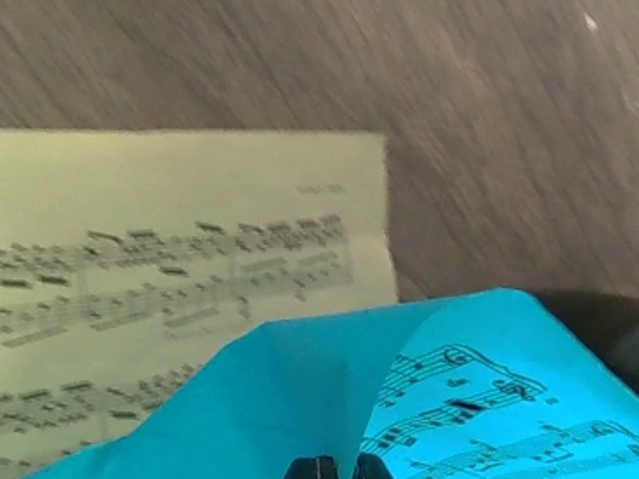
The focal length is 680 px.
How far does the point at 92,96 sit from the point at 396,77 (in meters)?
0.140

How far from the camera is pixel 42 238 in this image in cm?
21.9

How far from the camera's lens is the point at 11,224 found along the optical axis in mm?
214

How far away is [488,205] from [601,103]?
0.412 feet

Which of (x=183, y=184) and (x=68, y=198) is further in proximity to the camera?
(x=183, y=184)

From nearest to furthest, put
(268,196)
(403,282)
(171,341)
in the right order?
(171,341) → (268,196) → (403,282)

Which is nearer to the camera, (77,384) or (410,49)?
(77,384)

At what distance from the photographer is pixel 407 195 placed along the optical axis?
12.16 inches

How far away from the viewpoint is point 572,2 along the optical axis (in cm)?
39.8

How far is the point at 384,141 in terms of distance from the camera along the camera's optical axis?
304 mm

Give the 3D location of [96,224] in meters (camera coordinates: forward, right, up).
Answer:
(0.229, -0.075, 0.005)

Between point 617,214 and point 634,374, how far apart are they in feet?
0.553

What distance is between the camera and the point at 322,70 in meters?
0.289

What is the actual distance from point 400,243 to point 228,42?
113mm

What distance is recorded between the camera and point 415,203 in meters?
0.311

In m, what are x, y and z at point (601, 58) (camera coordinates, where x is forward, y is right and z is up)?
(0.409, 0.172, 0.110)

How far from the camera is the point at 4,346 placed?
0.687 ft

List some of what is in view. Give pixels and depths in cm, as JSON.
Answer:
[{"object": "yellow page", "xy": [66, 294], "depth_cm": 22.1}]
